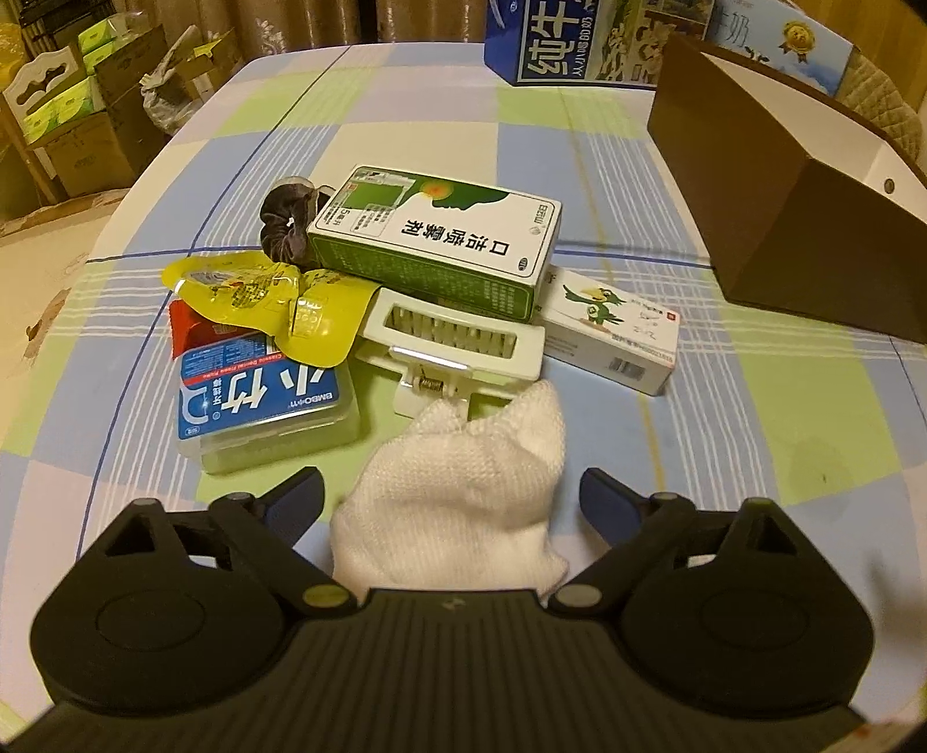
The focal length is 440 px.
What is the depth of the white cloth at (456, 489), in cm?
14.1
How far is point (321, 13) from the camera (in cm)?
100.6
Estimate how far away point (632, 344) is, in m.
0.193
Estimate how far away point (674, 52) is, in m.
0.271
